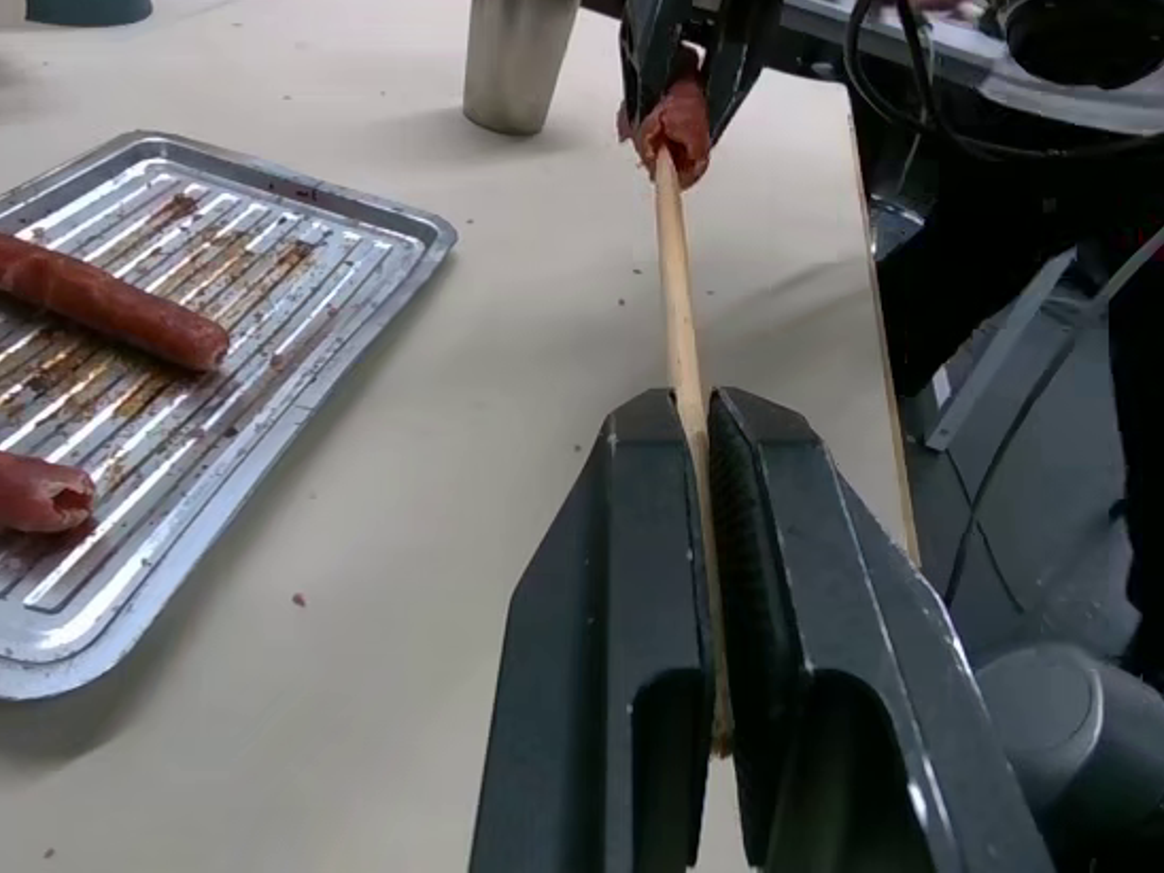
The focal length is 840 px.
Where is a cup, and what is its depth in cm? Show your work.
Location: (521, 39)
Edges: (469, 21), (566, 51)
Apparent size = √((566 - 469)² + (51 - 21)²) = 102 px
Physical size ≈ 5.3 cm
Distance from the camera = focal length × physical size / apparent size = 840 × 5.3 / 102 = 43.6 cm
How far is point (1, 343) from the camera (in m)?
0.238
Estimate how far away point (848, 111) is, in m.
0.681
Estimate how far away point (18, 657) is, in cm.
16.4
